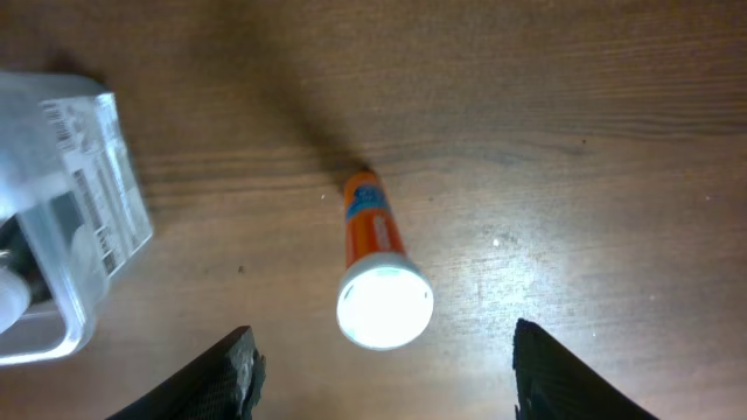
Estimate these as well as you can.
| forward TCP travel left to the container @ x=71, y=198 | 8.6 cm |
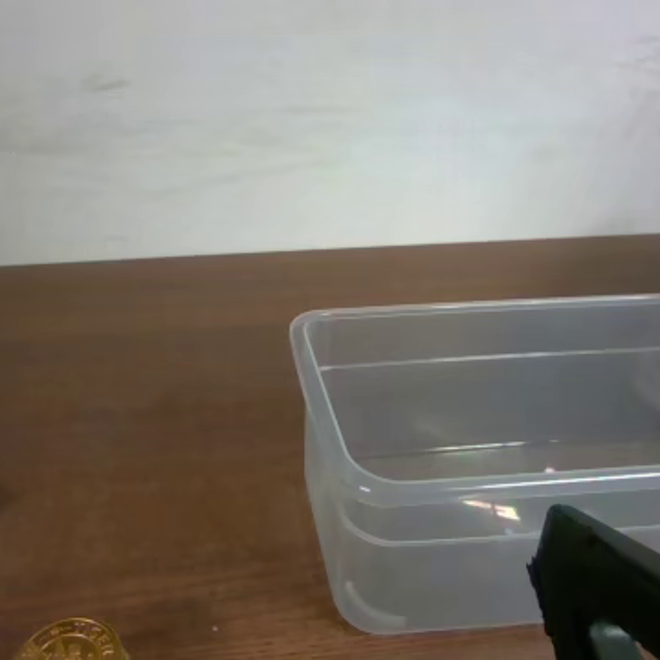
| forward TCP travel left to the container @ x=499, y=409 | 22.1 cm |
